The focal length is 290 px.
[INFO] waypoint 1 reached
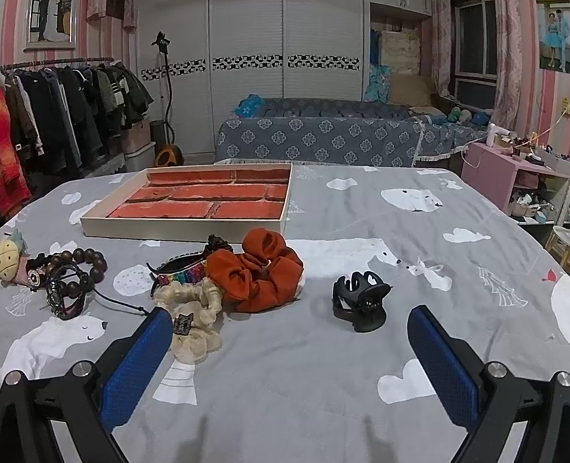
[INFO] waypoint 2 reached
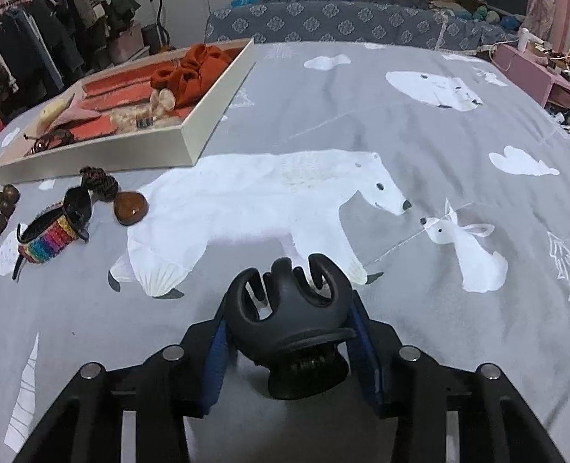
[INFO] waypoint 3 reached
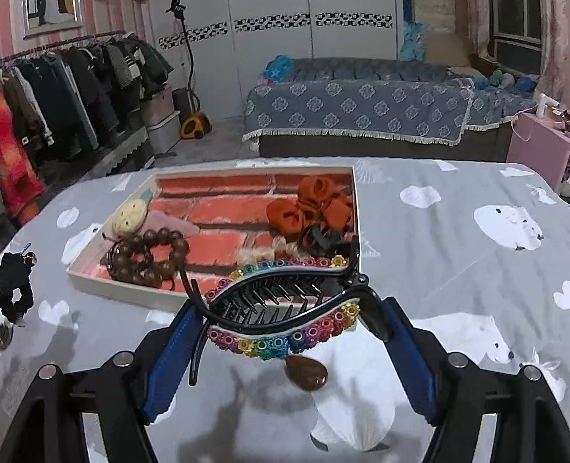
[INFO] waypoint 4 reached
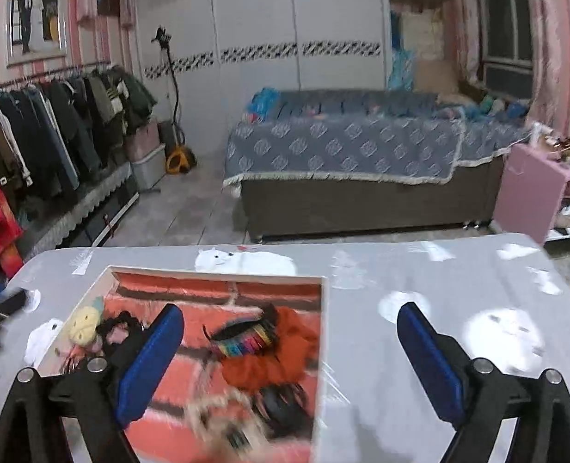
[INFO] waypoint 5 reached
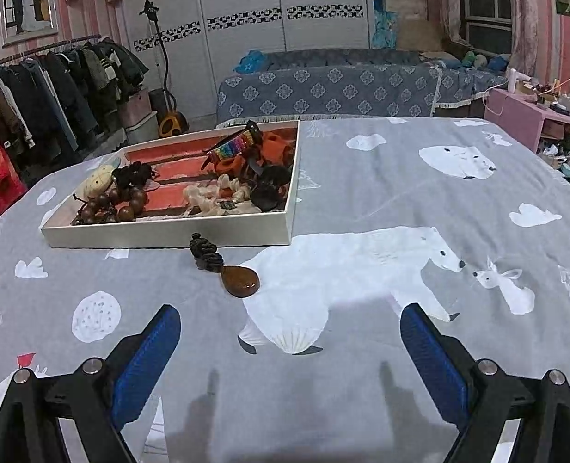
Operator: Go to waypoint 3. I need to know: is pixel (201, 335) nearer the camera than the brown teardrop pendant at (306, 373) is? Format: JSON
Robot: {"estimate": true}
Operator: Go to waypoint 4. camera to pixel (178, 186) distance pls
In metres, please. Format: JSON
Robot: {"estimate_m": 2.67}
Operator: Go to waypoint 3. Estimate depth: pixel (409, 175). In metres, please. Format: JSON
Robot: {"estimate_m": 0.41}
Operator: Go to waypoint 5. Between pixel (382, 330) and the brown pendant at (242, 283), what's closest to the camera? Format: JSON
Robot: {"estimate": "pixel (382, 330)"}
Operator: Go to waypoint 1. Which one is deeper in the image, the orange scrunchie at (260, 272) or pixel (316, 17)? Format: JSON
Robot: {"estimate": "pixel (316, 17)"}
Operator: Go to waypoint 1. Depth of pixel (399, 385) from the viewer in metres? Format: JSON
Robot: {"estimate_m": 0.18}
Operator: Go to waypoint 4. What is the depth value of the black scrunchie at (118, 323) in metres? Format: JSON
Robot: {"estimate_m": 0.29}
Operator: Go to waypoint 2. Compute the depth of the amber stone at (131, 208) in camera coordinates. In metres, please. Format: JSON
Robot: {"estimate_m": 0.17}
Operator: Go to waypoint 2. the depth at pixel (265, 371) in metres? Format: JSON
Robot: {"estimate_m": 0.11}
